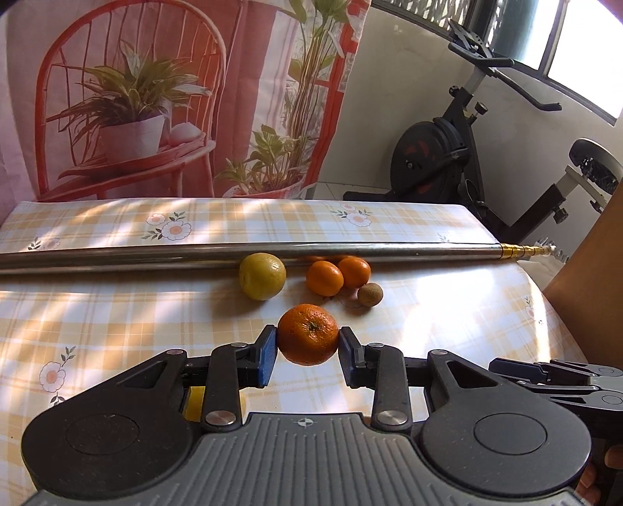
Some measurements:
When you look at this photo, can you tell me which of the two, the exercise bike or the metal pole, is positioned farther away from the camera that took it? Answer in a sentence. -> Between the exercise bike and the metal pole, the object deeper in the scene is the exercise bike.
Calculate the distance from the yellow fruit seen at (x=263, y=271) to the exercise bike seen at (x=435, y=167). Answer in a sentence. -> The distance from the yellow fruit seen at (x=263, y=271) to the exercise bike seen at (x=435, y=167) is 108.8 centimeters.
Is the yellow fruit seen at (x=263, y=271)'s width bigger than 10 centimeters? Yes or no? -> no
